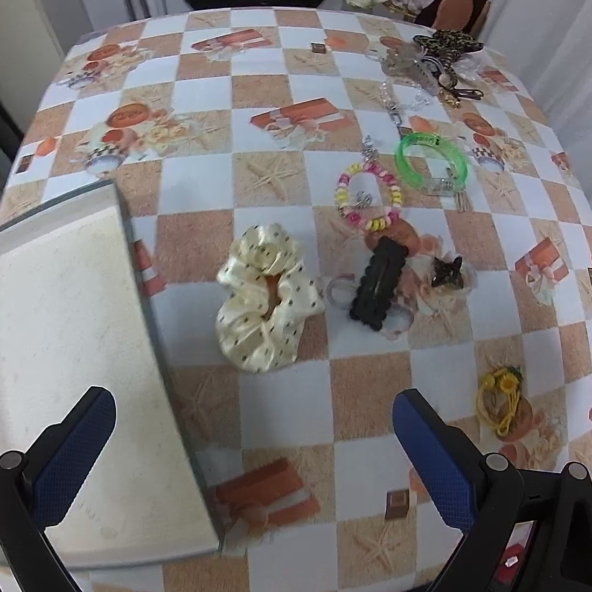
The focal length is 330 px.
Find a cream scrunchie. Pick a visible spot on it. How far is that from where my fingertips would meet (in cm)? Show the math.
Where the fingertips would meet: at (251, 381), depth ≈ 13.1 cm
Cream scrunchie: at (258, 343), depth ≈ 22.8 cm
Forward = object depth - fingertip depth = 22.8 - 13.1 = 9.7 cm
Right of the fingertips ≈ 0.5 cm
Down from the fingertips ≈ -0.1 cm
Distance = sqrt(forward^2 + right^2 + down^2) = sqrt(9.7^2 + 0.5^2 + (-0.1)^2) = 9.7 cm
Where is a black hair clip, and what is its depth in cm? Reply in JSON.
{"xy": [375, 292], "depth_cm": 24.2}
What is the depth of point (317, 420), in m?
0.222
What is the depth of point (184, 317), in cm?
24.6
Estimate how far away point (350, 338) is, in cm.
23.9
